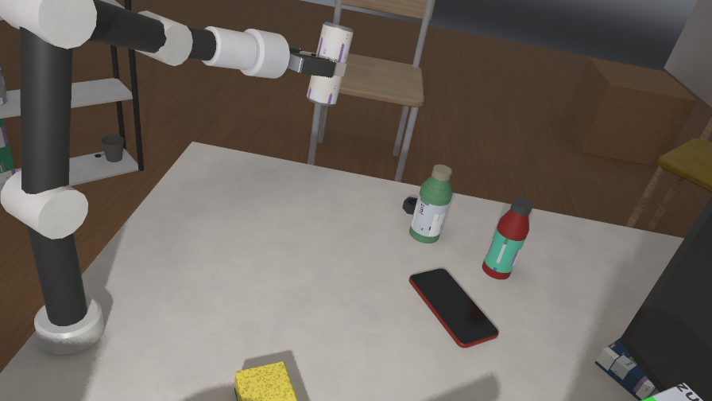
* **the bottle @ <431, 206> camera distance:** 0.859 m
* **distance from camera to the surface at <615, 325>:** 0.805 m
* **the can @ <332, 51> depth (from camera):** 0.881 m
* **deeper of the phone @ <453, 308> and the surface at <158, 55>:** the phone @ <453, 308>
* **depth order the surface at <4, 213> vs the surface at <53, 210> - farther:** the surface at <4, 213>
